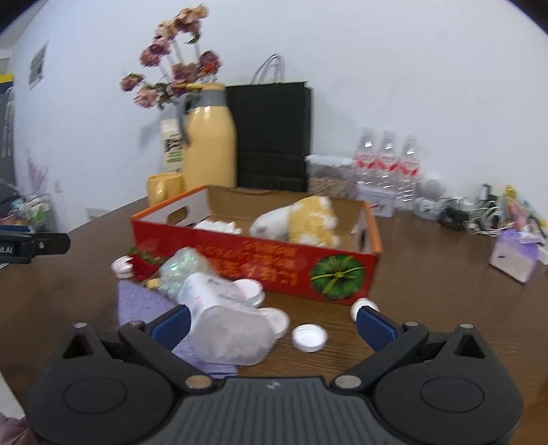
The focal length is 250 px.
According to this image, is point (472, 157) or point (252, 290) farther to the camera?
point (472, 157)

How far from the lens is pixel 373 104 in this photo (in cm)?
59.9

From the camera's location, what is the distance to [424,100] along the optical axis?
54.3cm

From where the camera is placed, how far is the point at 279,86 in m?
0.564

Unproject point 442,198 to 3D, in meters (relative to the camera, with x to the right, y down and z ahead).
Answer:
(0.476, -0.139, 0.603)

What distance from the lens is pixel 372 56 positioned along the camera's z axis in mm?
535

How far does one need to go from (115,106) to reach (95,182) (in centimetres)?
42.0

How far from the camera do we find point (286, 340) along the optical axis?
0.231 metres

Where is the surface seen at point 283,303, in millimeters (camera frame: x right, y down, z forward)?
(9, 62, 282)

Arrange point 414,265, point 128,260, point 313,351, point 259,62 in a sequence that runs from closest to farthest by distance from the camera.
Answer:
point 313,351 < point 128,260 < point 414,265 < point 259,62

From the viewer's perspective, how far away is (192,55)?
2.210ft

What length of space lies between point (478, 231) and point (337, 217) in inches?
17.94

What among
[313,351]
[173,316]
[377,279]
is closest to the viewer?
[173,316]

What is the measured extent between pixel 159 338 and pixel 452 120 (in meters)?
0.822

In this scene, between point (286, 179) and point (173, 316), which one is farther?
point (286, 179)

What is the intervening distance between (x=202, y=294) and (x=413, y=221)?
1.884ft

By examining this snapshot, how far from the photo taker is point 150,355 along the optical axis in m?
0.065

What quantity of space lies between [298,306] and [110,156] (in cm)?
115.1

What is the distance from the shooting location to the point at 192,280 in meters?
0.212

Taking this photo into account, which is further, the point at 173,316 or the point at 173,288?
the point at 173,288

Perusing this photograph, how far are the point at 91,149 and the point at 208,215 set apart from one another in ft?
3.299

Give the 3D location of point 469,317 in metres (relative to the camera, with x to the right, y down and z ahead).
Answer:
(0.250, 0.090, 0.248)

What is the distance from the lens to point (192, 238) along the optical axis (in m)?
0.294
